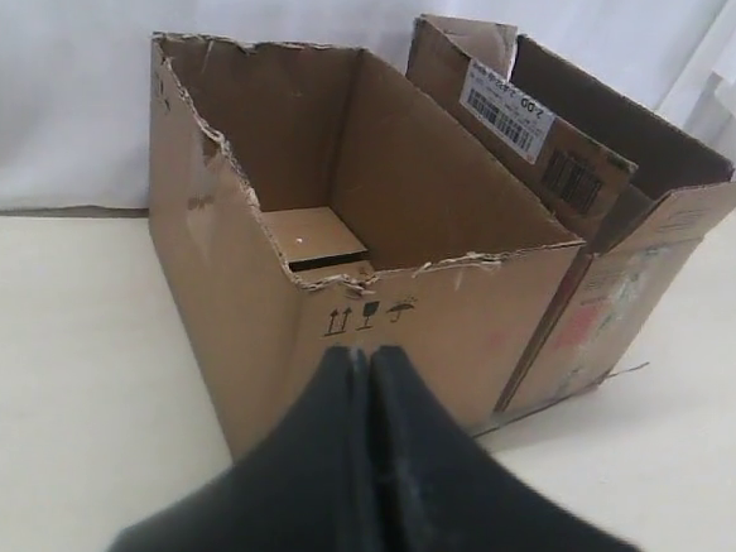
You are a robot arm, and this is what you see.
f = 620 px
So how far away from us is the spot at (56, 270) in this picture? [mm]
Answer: 574 mm
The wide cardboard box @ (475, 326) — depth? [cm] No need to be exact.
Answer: 43 cm
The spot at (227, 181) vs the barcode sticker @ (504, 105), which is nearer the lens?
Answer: the spot at (227, 181)
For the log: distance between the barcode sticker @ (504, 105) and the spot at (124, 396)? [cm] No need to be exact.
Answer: 37 cm
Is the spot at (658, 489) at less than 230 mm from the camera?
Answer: no
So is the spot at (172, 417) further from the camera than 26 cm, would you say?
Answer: yes
